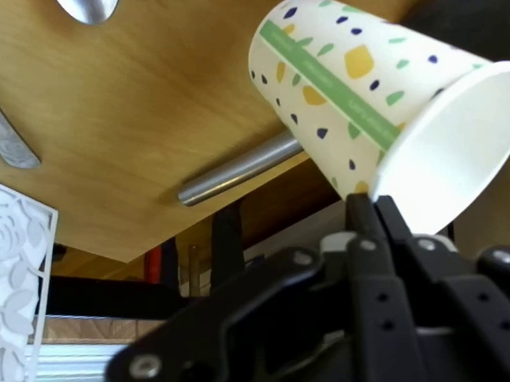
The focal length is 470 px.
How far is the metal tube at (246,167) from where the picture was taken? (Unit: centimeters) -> 38.8
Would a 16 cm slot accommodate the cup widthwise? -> Yes
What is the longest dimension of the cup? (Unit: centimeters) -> 12.4
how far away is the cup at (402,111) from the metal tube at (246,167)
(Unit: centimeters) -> 24.8
